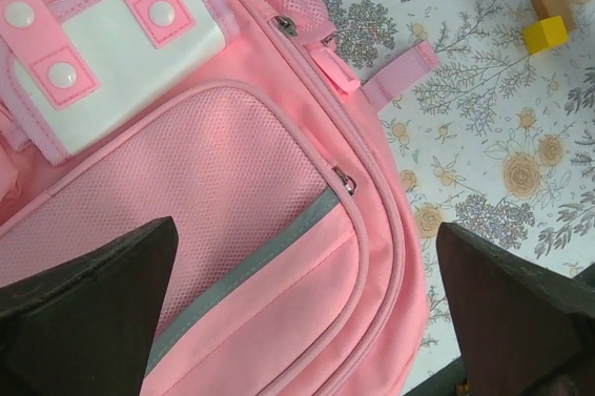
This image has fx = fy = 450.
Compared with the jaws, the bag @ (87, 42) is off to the left.
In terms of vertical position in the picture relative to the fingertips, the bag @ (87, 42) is further up.
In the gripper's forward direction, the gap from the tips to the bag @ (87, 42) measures 11.5 centimeters.
